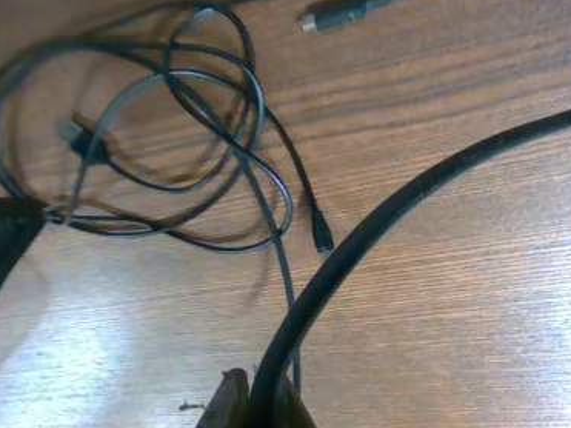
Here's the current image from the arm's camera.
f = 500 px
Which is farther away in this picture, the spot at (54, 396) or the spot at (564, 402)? Probably the spot at (54, 396).
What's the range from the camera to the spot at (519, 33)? Approximately 22.2 centimetres.
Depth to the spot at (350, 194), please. Somewhere near 26.2 centimetres.
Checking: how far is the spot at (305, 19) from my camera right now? Maybe 24.2 centimetres.
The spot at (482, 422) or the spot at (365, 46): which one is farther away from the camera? The spot at (482, 422), it's more distant.
